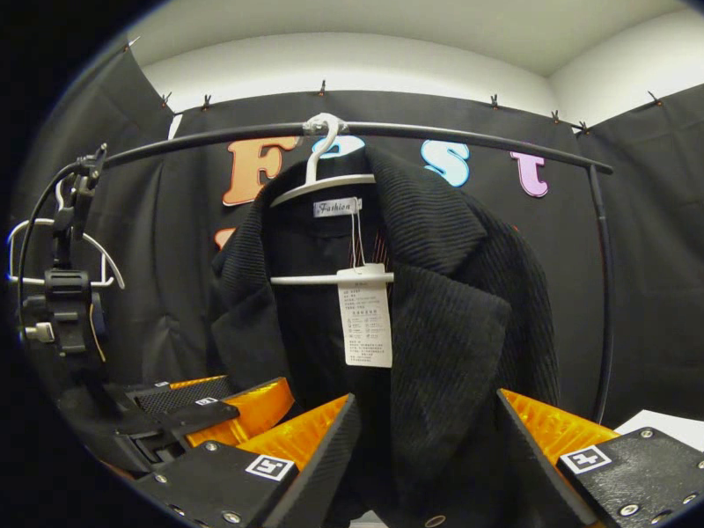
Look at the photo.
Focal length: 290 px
**Question:** what depth is the spot at (x=638, y=262) at
**Answer:** 84.1 centimeters

**Question:** i need the depth for the spot at (x=453, y=208)
**Answer:** 18.9 centimeters

**Question:** Which would the camera see as farther away: the spot at (x=208, y=224) or the spot at (x=265, y=289)?
**Answer:** the spot at (x=208, y=224)

**Question:** Distance, the spot at (x=265, y=289) to the spot at (x=638, y=262)?
**Answer:** 156.8 centimeters

